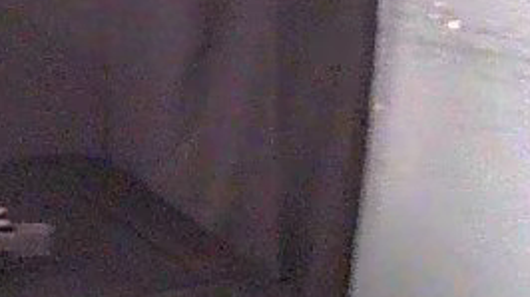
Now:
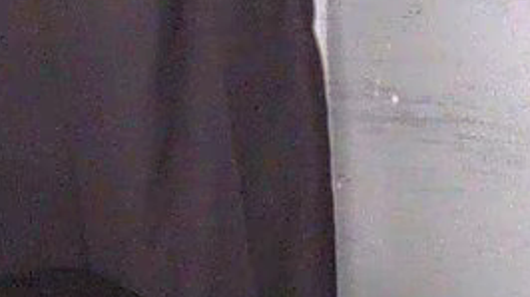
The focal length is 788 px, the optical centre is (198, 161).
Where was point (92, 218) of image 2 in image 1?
[119, 109]
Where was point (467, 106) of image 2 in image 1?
out of view
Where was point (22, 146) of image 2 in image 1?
[54, 27]
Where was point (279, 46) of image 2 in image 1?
out of view
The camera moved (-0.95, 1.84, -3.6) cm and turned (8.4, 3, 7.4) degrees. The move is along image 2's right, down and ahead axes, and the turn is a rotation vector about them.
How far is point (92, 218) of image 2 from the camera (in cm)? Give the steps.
Same point in image 1: (119, 109)
Lens distortion: small
Without the rotation = (119, 109) rotated by (-8.4, -3, -7.4) degrees = (78, 238)
Shift in y = 238 - 218 = 20 px
Pixels from centre = 238 - 161 = 77 px
Depth = (focal length × move down - pixels from centre × move ahead) / shift = (788 × 1.84 - 77 × (-3.6)) / 20 = (1449.92 - (-277.2)) / 20 = 1727.12 / 20 = 86.4 cm
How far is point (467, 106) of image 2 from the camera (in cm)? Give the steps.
Same point in image 1: out of view, so can't triangulate
Estimated depth ≈ 79.9 cm
